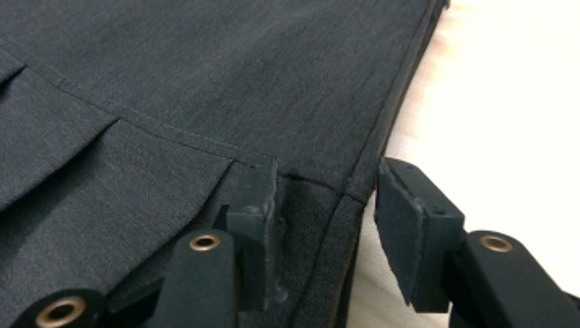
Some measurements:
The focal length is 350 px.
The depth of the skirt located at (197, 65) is 5.1in.
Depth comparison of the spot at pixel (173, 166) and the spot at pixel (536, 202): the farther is the spot at pixel (536, 202).
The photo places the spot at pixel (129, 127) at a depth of 4.5in.
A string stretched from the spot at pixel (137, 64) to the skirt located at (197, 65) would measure 1.0in.
